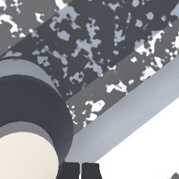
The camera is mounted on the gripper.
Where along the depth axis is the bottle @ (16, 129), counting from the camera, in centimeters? 13.5 centimeters
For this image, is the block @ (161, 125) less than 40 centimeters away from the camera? yes
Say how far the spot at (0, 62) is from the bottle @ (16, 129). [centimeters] 10.0 centimeters
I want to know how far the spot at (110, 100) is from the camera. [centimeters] 27.3 centimeters
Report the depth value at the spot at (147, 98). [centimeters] 24.7 centimeters
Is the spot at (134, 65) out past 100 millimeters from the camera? yes
